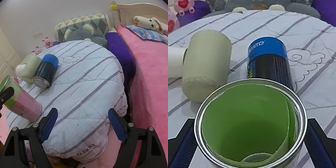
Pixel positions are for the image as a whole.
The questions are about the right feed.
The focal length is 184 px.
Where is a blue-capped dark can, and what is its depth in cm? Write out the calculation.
Pixel: (268, 62)
Opposite edges: (247, 62), (288, 64)
Size in the image = √((288 - 247)² + (64 - 62)²) = 41 px
Real size ≈ 5.8 cm
Depth = focal length · real size / size in the image = 184 · 5.8 / 41 = 26.0 cm
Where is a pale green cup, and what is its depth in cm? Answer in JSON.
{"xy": [206, 65], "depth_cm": 25.6}
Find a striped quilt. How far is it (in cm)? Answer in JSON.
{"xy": [328, 86], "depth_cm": 26.8}
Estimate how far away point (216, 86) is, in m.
0.253
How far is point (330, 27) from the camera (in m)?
0.390
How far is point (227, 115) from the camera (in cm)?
12.4
